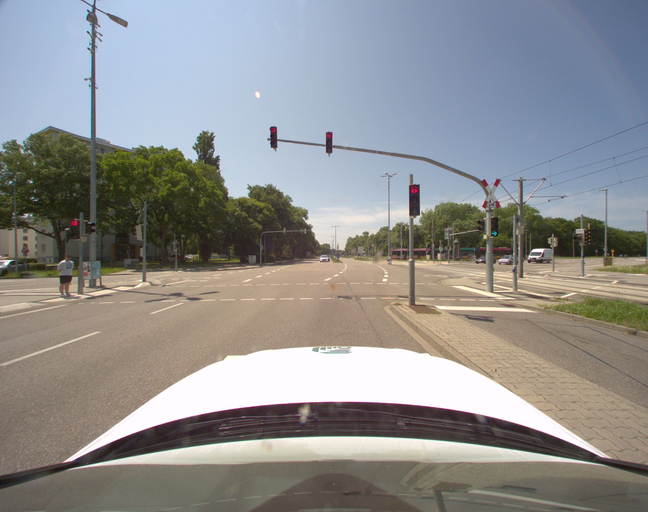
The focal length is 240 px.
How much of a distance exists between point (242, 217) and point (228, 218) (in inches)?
78.7

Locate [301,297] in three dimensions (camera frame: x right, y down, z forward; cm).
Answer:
(-96, 149, 850)

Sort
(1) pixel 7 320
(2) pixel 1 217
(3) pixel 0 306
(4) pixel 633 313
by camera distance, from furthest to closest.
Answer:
(2) pixel 1 217 > (3) pixel 0 306 > (1) pixel 7 320 > (4) pixel 633 313

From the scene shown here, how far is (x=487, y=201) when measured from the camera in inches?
477

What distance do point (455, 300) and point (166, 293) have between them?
11.4 m

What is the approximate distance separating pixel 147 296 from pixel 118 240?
177 feet

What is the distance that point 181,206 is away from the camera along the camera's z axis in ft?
99.3

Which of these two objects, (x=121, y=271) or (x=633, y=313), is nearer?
(x=633, y=313)

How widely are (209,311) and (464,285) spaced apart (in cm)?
1185

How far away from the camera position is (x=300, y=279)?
15.2 m

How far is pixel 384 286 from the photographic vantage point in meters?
11.3

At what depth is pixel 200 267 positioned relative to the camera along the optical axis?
1306 inches

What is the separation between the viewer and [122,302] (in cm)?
843

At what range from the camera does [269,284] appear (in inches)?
503

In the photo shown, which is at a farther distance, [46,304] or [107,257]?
[107,257]

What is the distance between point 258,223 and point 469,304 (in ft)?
132

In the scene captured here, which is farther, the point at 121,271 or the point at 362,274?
the point at 121,271

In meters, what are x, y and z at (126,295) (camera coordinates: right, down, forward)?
(-8.33, 1.67, 10.01)

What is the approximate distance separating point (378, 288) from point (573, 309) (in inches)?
243

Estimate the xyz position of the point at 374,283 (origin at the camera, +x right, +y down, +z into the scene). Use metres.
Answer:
(2.38, 1.49, 12.49)

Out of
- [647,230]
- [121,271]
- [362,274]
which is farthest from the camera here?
[647,230]

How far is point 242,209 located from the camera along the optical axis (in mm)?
40412

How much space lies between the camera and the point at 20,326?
5.63m
